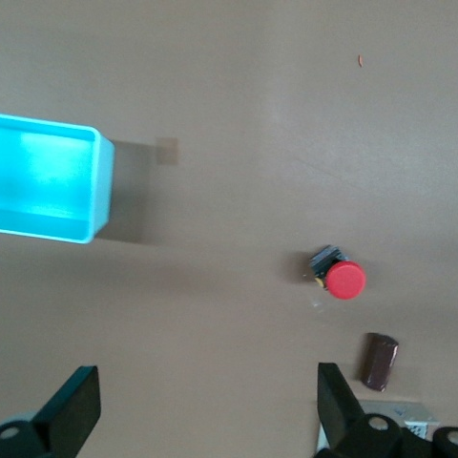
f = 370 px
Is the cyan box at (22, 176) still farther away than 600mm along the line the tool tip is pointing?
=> no
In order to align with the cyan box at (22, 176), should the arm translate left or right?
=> left
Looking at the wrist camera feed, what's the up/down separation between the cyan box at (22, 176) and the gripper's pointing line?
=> 103mm up
